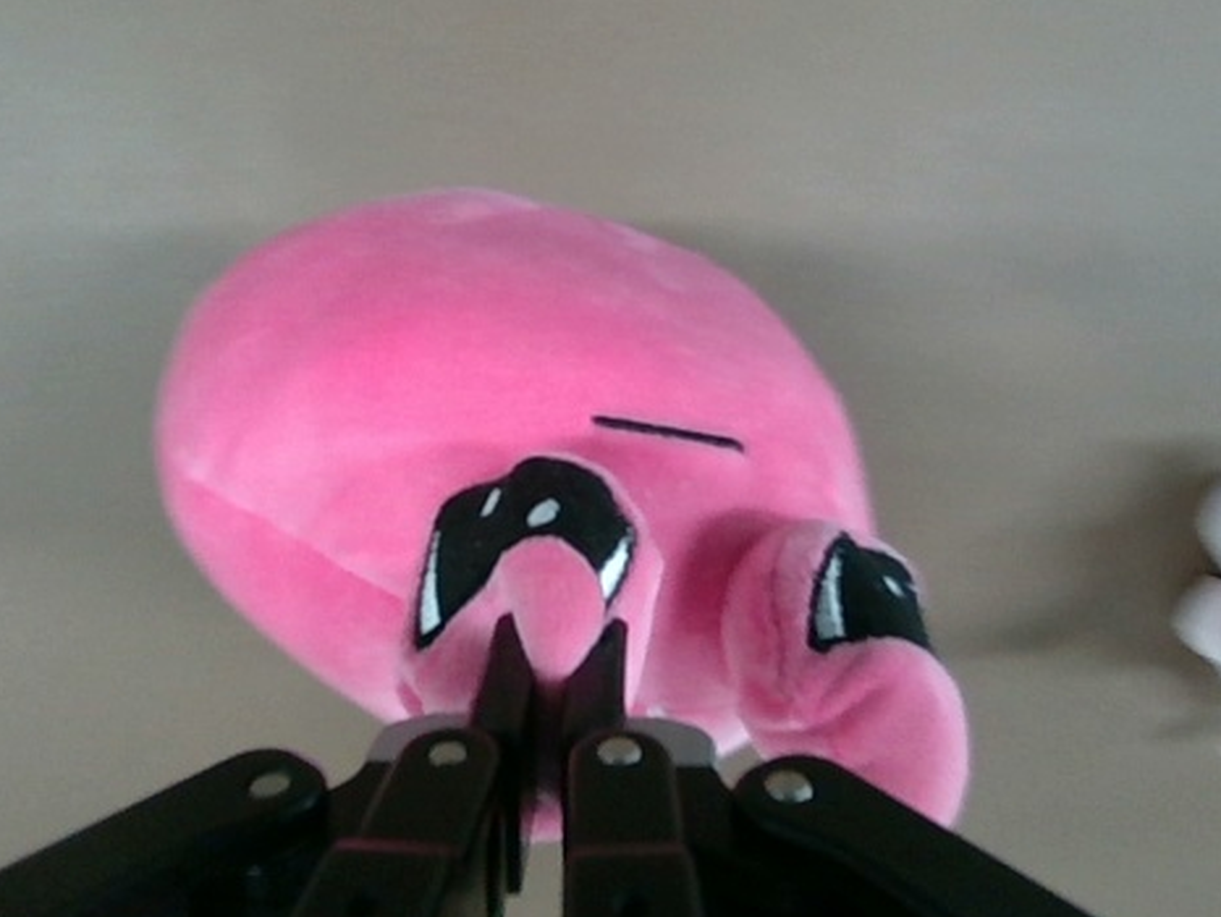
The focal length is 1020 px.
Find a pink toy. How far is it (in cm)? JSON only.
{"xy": [451, 410], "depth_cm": 20.6}
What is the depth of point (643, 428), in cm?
21.0
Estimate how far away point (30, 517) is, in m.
0.415
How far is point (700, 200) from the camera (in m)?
0.452
